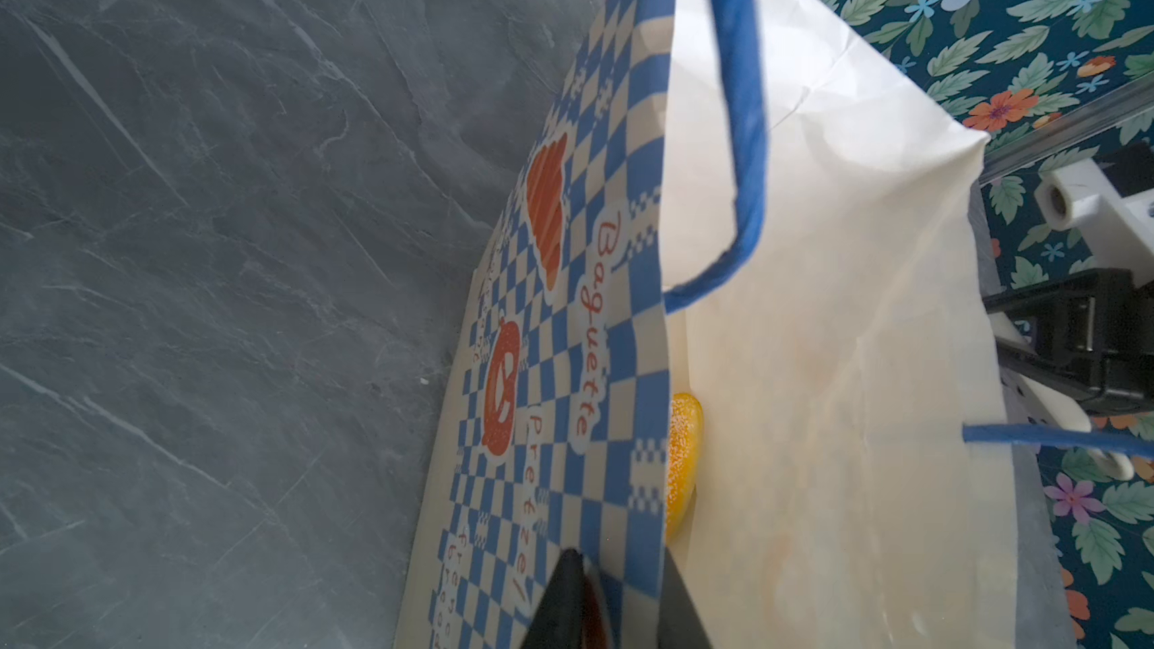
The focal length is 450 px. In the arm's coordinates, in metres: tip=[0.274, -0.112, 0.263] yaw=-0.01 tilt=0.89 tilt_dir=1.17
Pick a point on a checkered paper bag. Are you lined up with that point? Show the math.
Checkered paper bag: at (610, 213)
Where the gripper would land if lowered vertically: (461, 510)
Error right in the image ≈ -0.010 m (measured in the arm's xy plane; from this camera angle, the point appears right of the landing spot)
Error up in the image ≈ 0.067 m
Image right, in the arm's axes = (cos(yaw), sin(yaw)) = (cos(-0.01), sin(-0.01)) = (1.000, -0.010)
Image up, in the arm's axes = (-sin(yaw), cos(yaw)) = (0.010, 1.000)
Move = error right · image right + error up · image up = -0.010 · (1.000, -0.010) + 0.067 · (0.010, 1.000) = (-0.009, 0.067) m
Goal = tip + move = (0.274, -0.112) + (-0.009, 0.067) = (0.265, -0.045) m
Length of the move = √((-0.009)² + 0.067²) = 0.068 m
Lined up (within 0.02 m)? 0.068 ≥ 0.02, so no
